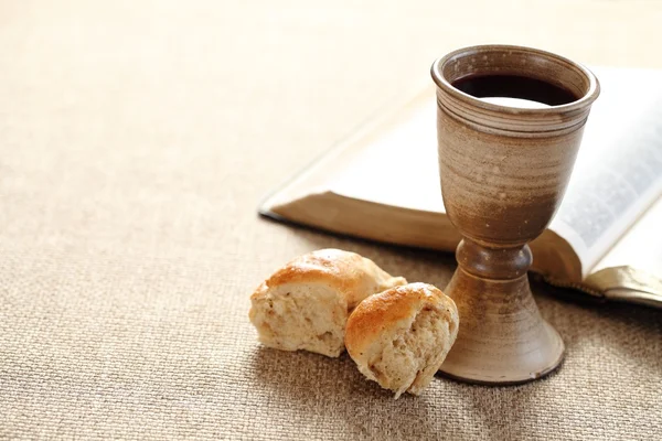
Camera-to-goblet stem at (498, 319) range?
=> 27.0 in
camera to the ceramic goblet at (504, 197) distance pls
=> 25.2 in
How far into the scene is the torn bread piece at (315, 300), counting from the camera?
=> 26.8 in
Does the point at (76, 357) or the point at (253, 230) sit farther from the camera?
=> the point at (253, 230)
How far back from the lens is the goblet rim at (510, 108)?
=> 24.1 in
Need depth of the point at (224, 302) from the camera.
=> 29.5 in
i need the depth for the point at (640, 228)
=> 30.0 in
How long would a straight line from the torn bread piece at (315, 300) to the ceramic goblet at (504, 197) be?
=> 4.4 in
